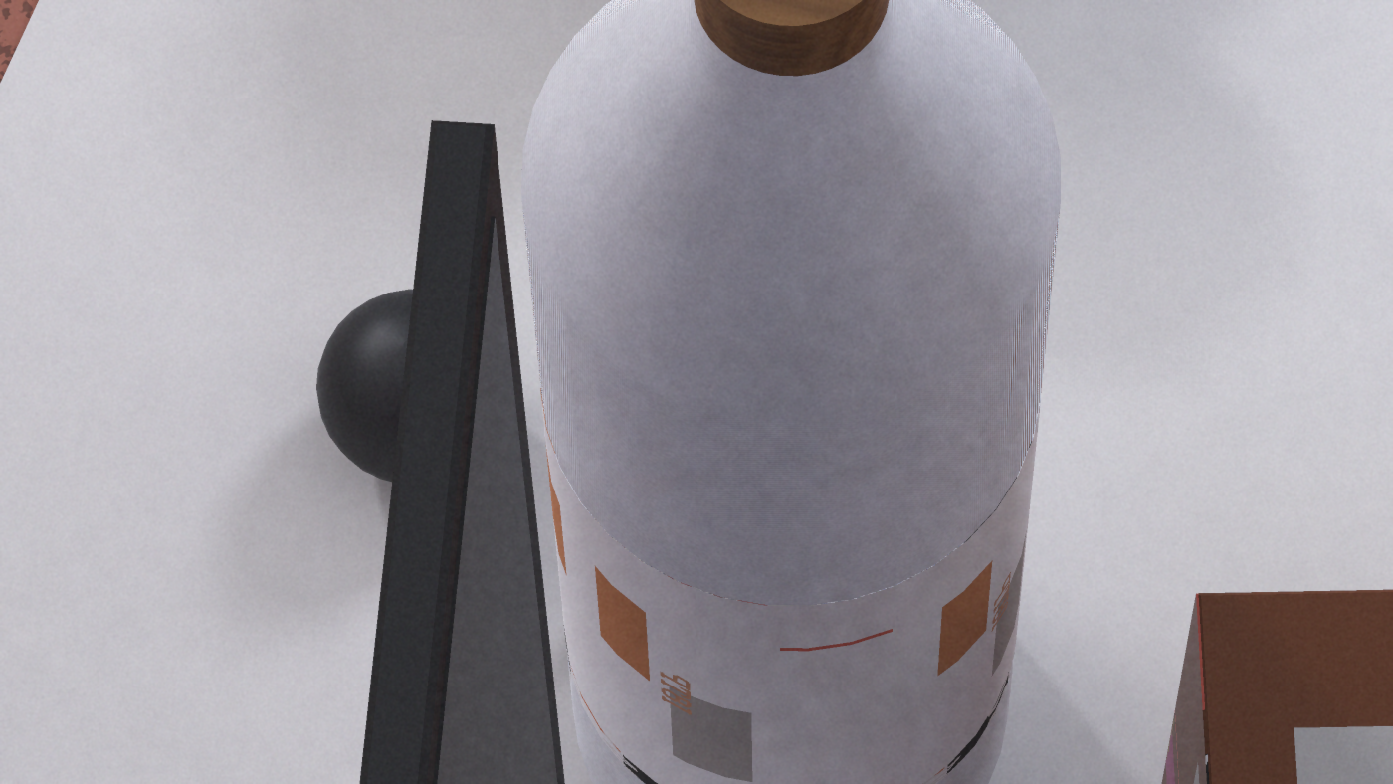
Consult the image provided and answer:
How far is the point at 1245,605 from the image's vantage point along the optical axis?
95.9 centimetres

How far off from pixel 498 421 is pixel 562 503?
0.247 metres

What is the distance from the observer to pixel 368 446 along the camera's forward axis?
108.5 centimetres

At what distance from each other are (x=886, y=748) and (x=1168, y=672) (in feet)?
0.349

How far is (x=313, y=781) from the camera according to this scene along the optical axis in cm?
108.5

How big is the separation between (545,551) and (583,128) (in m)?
0.256

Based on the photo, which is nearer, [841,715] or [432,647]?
[432,647]

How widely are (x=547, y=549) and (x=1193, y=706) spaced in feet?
0.594

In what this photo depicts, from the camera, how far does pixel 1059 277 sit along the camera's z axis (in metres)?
1.129

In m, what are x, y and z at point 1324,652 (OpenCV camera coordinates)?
(0.111, 0.046, 0.956)

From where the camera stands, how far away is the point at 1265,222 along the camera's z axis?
1.133 meters

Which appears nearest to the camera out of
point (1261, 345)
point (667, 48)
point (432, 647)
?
point (432, 647)

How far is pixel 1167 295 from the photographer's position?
3.696 ft

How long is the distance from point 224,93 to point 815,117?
34.6cm

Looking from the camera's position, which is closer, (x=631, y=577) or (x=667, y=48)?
(x=667, y=48)

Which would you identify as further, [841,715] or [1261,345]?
[1261,345]

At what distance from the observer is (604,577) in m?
0.960

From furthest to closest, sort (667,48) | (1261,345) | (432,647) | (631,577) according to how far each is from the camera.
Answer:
(1261,345) > (631,577) > (667,48) > (432,647)

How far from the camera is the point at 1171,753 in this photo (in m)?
1.024

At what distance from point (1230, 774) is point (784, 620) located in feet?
0.273

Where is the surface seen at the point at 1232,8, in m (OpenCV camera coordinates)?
(0.115, -0.082, 1.155)

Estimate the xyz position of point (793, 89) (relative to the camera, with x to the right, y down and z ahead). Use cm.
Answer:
(1.5, -4.6, 81.9)

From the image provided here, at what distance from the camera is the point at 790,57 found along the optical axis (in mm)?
811
